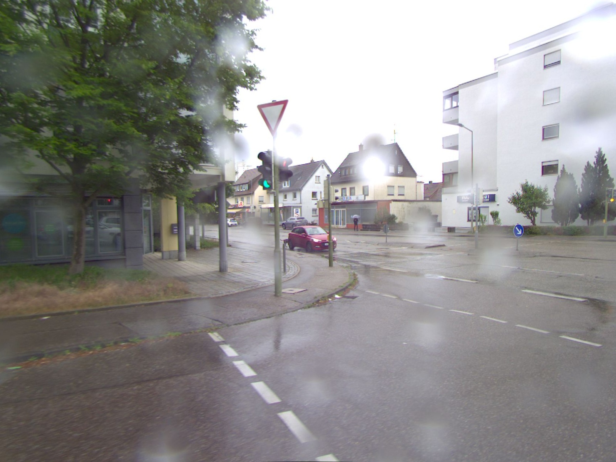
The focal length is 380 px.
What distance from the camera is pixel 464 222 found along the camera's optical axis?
37.2m

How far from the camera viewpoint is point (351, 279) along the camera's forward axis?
11228 mm

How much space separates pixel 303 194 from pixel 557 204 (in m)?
40.9

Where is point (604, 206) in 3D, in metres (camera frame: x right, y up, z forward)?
(20.56, 1.61, 26.14)

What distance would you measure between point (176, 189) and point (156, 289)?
2105mm

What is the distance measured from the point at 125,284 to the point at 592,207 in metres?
29.7

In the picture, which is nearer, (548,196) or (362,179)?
(548,196)

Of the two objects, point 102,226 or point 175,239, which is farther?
point 175,239

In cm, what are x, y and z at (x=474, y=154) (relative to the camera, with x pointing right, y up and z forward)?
(1712, 753, 3890)

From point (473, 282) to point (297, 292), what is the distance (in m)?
5.28

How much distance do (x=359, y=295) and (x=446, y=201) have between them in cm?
3290

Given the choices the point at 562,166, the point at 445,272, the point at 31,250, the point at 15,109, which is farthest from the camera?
the point at 562,166

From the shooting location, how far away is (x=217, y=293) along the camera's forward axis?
8352 mm

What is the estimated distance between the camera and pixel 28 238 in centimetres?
1009

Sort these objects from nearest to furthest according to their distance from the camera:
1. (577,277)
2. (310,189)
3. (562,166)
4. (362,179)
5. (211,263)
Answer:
1. (577,277)
2. (211,263)
3. (562,166)
4. (362,179)
5. (310,189)

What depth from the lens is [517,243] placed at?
18077 mm

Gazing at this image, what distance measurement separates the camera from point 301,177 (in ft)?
210

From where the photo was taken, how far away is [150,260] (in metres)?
15.2

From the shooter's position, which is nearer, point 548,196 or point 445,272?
point 445,272

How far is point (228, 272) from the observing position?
12267mm

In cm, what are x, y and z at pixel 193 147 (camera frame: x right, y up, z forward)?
(-295, 206, 976)

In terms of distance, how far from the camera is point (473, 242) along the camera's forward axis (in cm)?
2010

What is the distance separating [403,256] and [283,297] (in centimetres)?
1029
